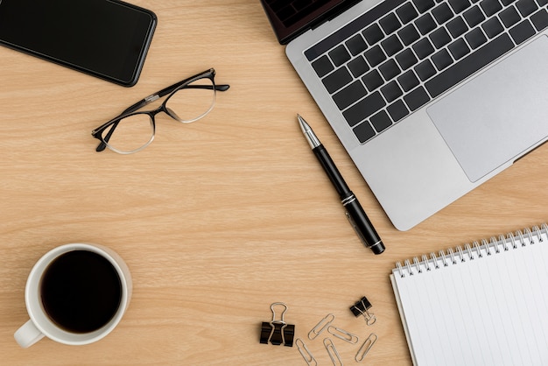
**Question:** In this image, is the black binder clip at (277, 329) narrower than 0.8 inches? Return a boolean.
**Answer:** false

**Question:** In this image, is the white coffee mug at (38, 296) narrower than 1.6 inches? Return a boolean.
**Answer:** false

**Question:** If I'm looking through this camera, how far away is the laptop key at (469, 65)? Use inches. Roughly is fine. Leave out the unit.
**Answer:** 27

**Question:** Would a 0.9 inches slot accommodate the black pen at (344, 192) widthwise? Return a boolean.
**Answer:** true

